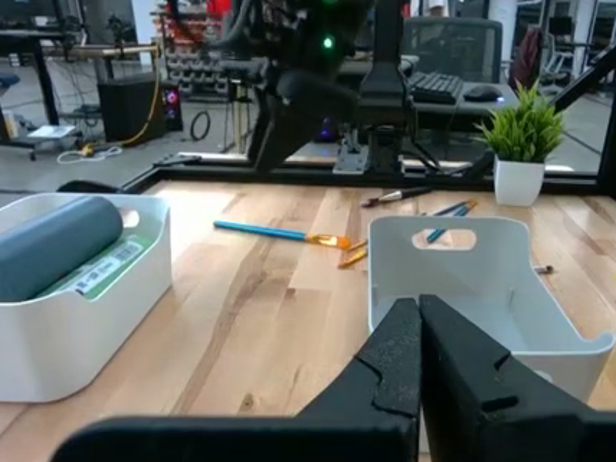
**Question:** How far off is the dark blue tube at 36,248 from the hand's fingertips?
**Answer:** 0.350 m

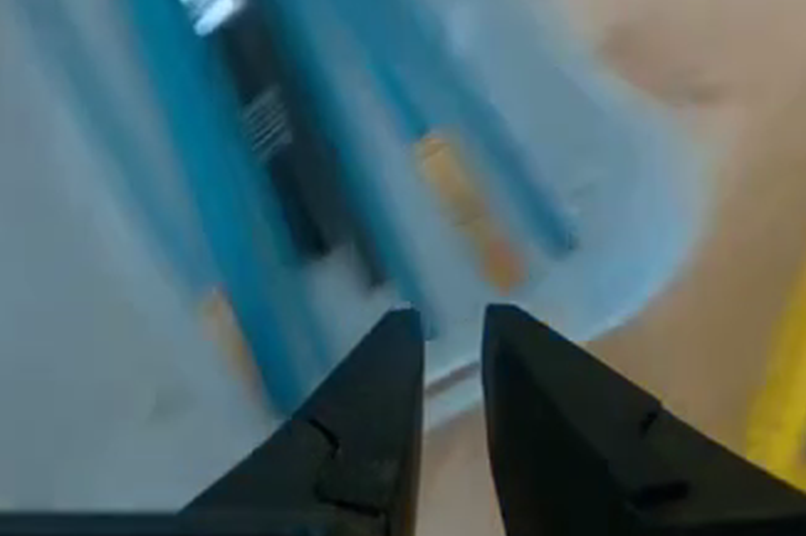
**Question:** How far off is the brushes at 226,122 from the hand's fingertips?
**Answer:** 0.117 m

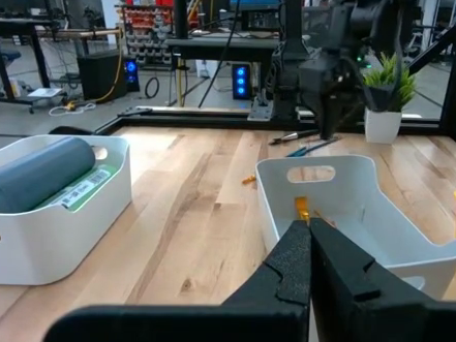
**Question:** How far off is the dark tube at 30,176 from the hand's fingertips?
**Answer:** 0.346 m

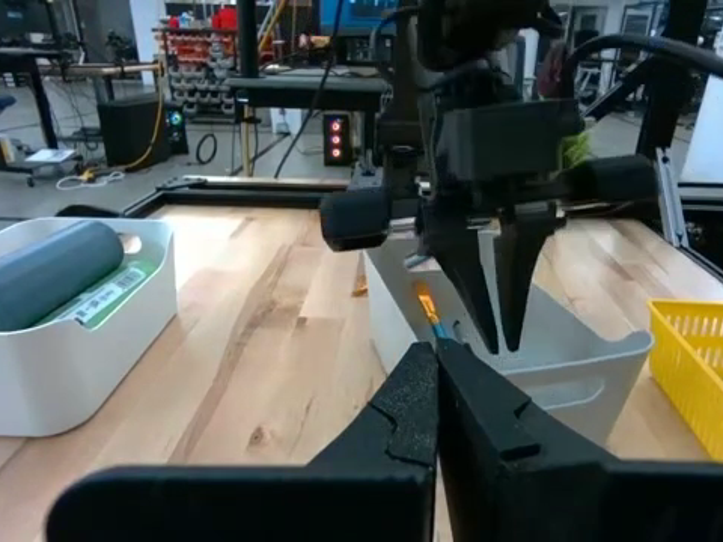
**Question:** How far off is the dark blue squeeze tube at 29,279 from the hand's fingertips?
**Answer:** 0.345 m

